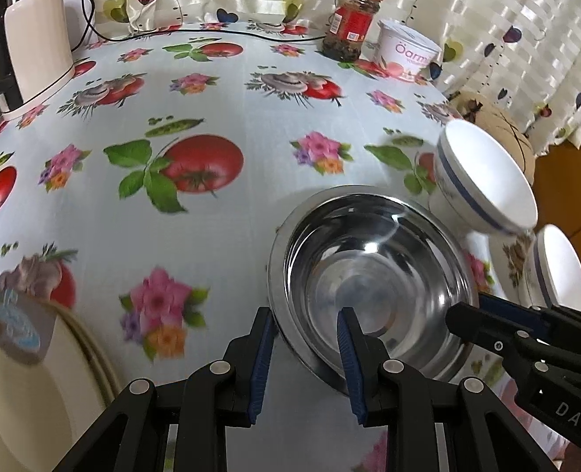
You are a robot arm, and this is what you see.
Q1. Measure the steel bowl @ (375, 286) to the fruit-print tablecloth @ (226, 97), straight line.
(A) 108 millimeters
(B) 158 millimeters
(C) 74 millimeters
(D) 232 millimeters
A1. D

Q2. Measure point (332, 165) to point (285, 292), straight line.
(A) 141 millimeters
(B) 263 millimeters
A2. A

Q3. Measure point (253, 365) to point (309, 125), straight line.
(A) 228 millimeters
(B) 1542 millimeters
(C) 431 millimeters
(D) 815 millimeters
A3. A

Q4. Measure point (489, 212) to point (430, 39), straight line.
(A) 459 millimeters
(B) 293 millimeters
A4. A

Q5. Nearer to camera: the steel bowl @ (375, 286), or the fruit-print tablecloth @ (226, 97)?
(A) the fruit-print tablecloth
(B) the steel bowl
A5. B

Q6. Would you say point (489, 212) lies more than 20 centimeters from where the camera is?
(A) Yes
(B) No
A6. B

